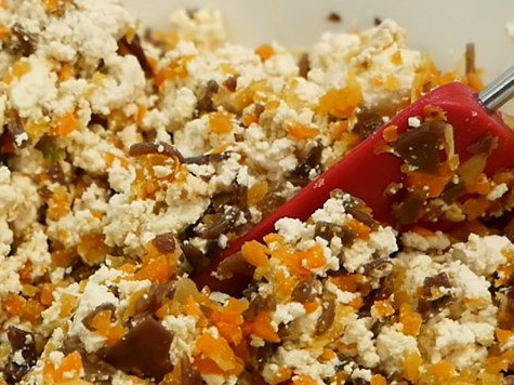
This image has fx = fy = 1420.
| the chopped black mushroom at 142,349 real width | 1.2 centimetres |
